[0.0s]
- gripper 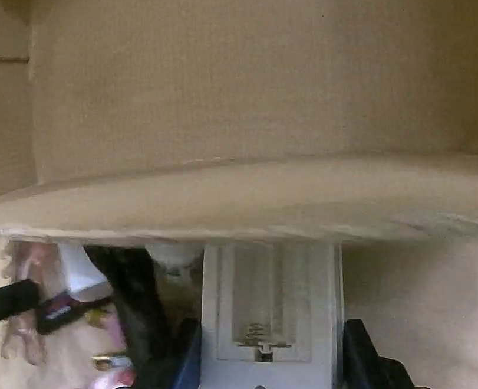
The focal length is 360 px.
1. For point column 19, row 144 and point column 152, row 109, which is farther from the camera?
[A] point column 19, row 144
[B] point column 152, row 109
[A]
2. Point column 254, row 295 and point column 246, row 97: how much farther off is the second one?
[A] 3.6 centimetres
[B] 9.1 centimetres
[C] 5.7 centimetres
[A]
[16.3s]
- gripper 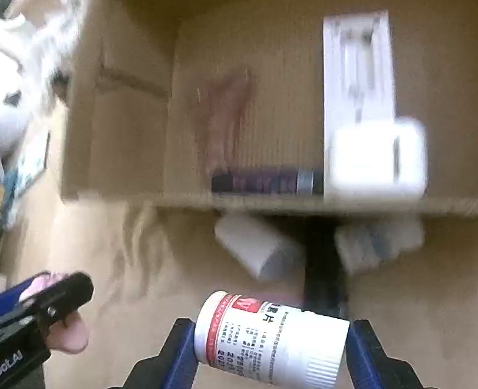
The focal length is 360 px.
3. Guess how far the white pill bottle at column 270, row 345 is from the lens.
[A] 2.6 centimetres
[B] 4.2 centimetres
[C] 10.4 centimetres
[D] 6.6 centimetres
[C]
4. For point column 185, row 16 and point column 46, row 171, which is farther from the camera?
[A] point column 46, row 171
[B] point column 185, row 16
[A]
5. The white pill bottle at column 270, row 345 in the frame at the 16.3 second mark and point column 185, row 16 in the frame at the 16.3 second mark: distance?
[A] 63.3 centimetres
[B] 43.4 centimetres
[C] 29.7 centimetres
[C]
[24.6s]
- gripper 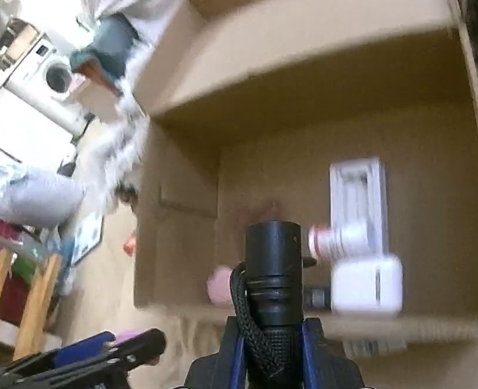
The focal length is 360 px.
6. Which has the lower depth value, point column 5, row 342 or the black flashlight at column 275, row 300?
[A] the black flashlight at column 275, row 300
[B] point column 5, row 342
[A]
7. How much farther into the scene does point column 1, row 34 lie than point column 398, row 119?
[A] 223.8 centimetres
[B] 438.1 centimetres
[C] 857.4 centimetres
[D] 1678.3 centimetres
[A]
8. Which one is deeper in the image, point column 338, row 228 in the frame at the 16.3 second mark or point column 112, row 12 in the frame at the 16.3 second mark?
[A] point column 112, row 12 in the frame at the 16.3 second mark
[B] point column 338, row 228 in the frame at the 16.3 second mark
[A]
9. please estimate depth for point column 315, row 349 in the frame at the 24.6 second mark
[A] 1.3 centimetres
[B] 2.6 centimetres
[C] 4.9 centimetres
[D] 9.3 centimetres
[D]
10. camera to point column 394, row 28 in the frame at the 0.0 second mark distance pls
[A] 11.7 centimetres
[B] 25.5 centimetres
[A]
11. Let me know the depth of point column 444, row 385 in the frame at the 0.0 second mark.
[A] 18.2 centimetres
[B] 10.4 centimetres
[B]
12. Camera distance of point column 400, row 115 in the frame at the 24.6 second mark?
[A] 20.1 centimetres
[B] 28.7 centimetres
[B]
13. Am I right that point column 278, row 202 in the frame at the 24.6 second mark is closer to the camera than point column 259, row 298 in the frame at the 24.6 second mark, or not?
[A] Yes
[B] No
[B]
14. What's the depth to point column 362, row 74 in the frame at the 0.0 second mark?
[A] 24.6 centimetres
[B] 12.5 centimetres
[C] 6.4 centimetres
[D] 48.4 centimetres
[B]
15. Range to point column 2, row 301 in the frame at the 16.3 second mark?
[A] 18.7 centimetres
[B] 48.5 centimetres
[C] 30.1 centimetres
[A]
